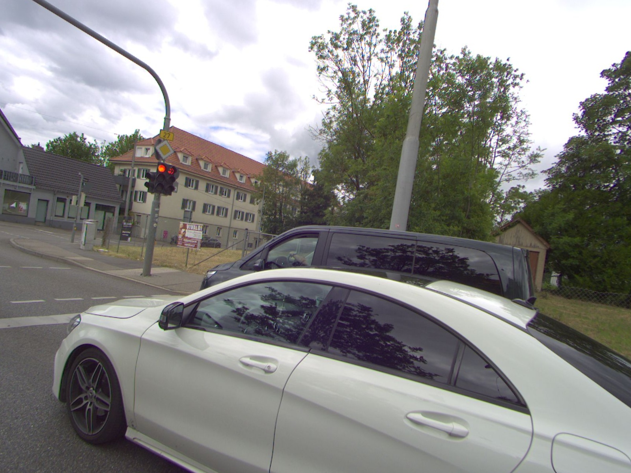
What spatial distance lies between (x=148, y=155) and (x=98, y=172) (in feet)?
27.0

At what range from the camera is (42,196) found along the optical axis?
120 ft

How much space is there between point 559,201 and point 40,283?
78.5 ft

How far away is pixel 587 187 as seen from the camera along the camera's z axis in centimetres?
2181

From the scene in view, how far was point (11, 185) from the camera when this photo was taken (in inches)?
1343

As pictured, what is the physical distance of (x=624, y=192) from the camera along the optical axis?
20.7 metres

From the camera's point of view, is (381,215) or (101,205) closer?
(381,215)

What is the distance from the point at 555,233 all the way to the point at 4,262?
23.5 meters

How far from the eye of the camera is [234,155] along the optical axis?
65.0 m

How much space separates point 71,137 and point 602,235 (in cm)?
5477

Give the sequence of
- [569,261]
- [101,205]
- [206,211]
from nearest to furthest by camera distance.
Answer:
[569,261], [101,205], [206,211]

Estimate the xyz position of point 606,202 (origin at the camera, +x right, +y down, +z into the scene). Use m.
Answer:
(15.12, -1.67, 20.76)

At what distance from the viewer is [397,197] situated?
964 centimetres

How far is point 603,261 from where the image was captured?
20389 mm

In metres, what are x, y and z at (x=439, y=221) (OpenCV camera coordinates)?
(3.57, -0.41, 11.40)

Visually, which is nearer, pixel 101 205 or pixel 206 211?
pixel 101 205

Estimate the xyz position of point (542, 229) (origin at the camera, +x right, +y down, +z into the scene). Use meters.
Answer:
(12.33, -0.37, 21.54)

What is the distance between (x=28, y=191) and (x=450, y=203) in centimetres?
3880

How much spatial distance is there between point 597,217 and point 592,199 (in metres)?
1.11

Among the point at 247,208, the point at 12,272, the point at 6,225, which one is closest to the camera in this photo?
the point at 12,272

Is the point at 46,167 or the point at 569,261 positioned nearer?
the point at 569,261

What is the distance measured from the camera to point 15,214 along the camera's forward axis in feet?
115

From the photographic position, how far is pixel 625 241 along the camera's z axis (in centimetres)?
1969
